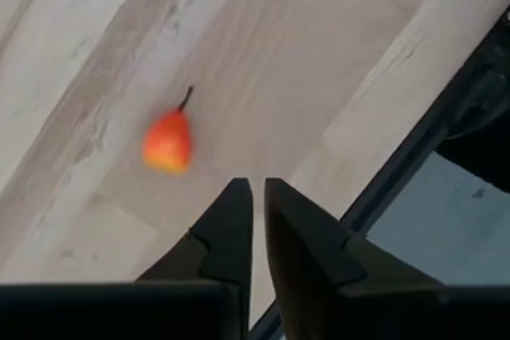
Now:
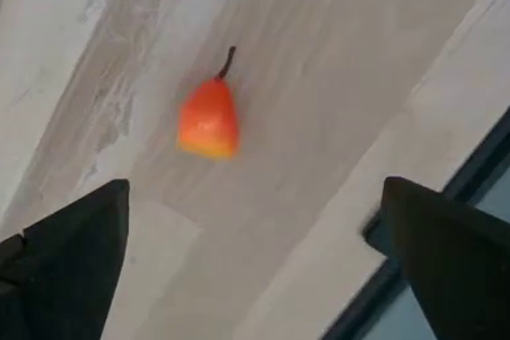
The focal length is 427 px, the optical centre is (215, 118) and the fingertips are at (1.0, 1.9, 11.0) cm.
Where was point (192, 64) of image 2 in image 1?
[159, 97]
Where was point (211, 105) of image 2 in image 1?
[171, 130]
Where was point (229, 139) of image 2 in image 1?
[183, 158]
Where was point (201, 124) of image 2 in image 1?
[162, 144]
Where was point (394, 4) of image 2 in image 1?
[314, 64]
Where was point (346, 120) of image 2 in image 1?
[276, 149]
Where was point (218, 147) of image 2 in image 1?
[174, 164]
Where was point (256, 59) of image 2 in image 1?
[209, 97]
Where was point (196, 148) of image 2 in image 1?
[156, 164]
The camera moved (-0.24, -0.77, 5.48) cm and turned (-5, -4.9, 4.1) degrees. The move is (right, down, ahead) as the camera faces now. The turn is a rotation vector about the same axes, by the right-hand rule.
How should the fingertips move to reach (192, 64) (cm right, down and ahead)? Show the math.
Same point in image 1: (159, 97)
Lens distortion: small
With the camera's turn undone = (159, 97) rotated by (5, 4.9, -4.1) degrees = (193, 62)
Shift in y = 62 − 64 = -2 px, too small to triangulate
Depth ≈ 19.8 cm
Right of the camera = (x − centre x) × depth ÷ focal length = (192 − 215) × 19.8 ÷ 427 = -1.1 cm
Down from the camera = (y − centre y) × depth ÷ focal length = (64 − 118) × 19.8 ÷ 427 = -2.5 cm
From the fingertips = (right, down, depth) − fingertips = (-1.1, -2.5, 19.8) − (1.0, 1.9, 11.0) = (-2.1, -4.4, 8.8) cm
Would closing now pinch that exact spot? no
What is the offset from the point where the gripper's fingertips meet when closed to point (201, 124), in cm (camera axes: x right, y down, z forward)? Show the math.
Same point in image 1: (162, 144)
Lens distortion: small
With the camera's turn undone = (162, 144) rotated by (5, 4.9, -4.1) degrees = (199, 109)
Shift in y = 109 − 124 = -15 px
Pixels from centre = 109 − 118 = -9 px
Depth = (focal length × move down − pixels from centre × move ahead) ÷ shift = (427 × (-0.77) − (-9) × 5.48) ÷ (-15) = (-328.79 − (-49.32)) ÷ (-15) = -279.47 ÷ (-15) = 18.6 cm
Right of the camera = (x − centre x) × depth ÷ focal length = (201 − 215) × 18.6 ÷ 427 = -0.6 cm
Down from the camera = (y − centre y) × depth ÷ focal length = (124 − 118) × 18.6 ÷ 427 = 0.3 cm
From the fingertips = (right, down, depth) − fingertips = (-0.6, 0.3, 18.6) − (1.0, 1.9, 11.0) = (-1.6, -1.6, 7.6) cm
Would closing now pinch that exact spot? no
